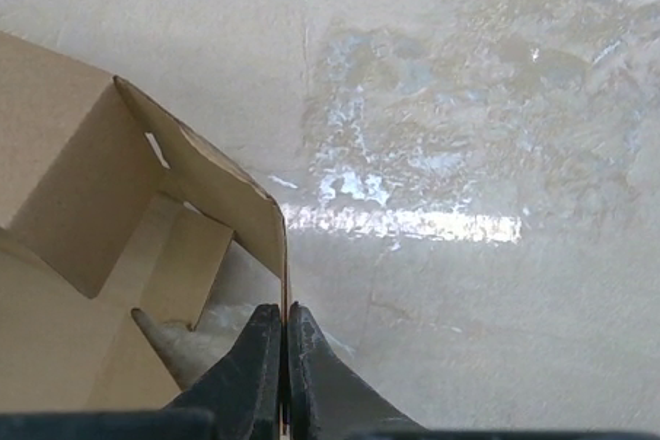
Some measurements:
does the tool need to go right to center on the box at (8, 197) No
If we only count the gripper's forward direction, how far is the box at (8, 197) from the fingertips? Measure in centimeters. 1.1 cm
